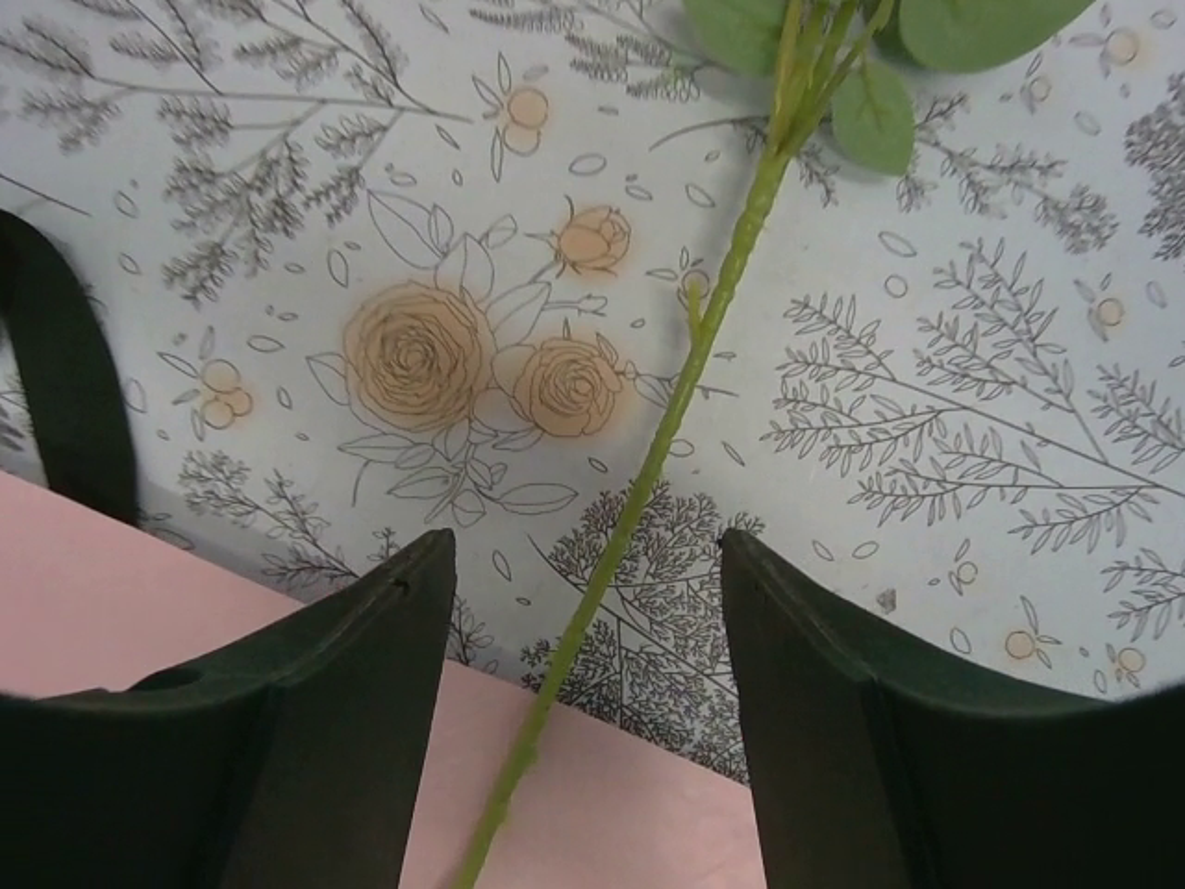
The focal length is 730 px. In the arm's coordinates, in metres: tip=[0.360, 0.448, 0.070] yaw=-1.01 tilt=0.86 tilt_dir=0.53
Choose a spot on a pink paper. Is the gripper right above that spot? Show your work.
Pink paper: at (104, 606)
Going straight down, the gripper lands at: (582, 521)
Gap right in the image ≈ -0.118 m
Gap up in the image ≈ -0.019 m
Image right, in the arm's axes = (cos(yaw), sin(yaw)) = (cos(-1.01), sin(-1.01)) = (0.532, -0.847)
Image up, in the arm's axes = (-sin(yaw), cos(yaw)) = (0.847, 0.532)
Move = gap right · image right + gap up · image up = -0.118 · (0.532, -0.847) + (-0.019) · (0.847, 0.532) = (-0.079, 0.090) m
Goal = tip + move = (0.360, 0.448) + (-0.079, 0.090) = (0.281, 0.538) m
Length of the move = √((-0.079)² + 0.090²) = 0.120 m
Lined up (within 0.02 m)? 0.120 ≥ 0.02, so no
